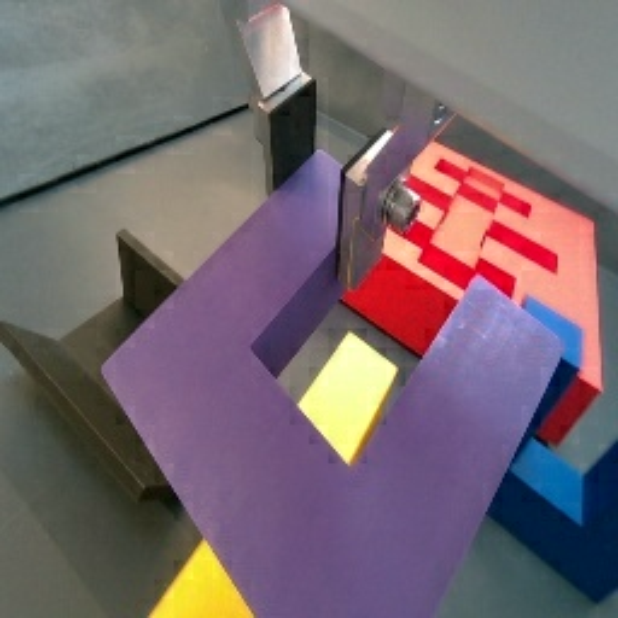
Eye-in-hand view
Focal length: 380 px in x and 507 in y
[request] How far from the spot at pixel (440,411) is the spot at pixel (213,25), in m?
[reply] Approx. 0.535 metres.
[request] How far into the scene is the spot at pixel (440,411), counting from the camera, in m?
[reply] Approx. 0.148 metres.
[request] From this vantage point, how far off is the spot at pixel (426,479), in m?
[reply] Approx. 0.138 metres.
[request] Can you tell how far the spot at pixel (213,25) is from the camera, in m?
[reply] Approx. 0.528 metres.
